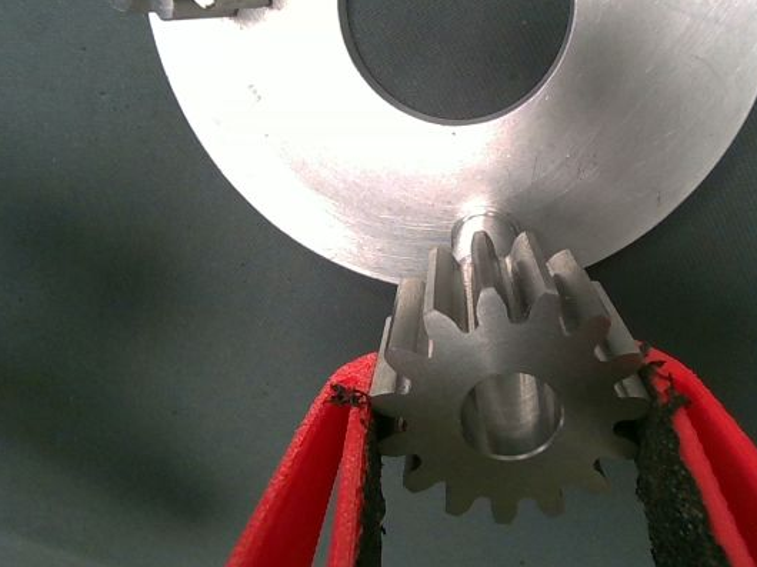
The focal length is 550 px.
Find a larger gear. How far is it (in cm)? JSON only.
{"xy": [469, 347], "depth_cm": 7.6}
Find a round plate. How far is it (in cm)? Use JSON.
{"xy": [646, 96], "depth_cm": 12.3}
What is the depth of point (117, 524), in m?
0.196
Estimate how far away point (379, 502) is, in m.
0.074
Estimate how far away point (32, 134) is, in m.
0.142
